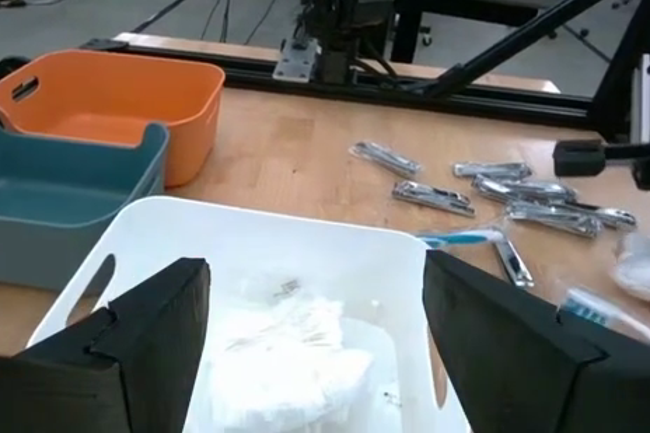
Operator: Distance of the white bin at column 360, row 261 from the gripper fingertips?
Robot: 17.7 cm
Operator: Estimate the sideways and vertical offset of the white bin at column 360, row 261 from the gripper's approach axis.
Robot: right 4.3 cm, down 8.3 cm
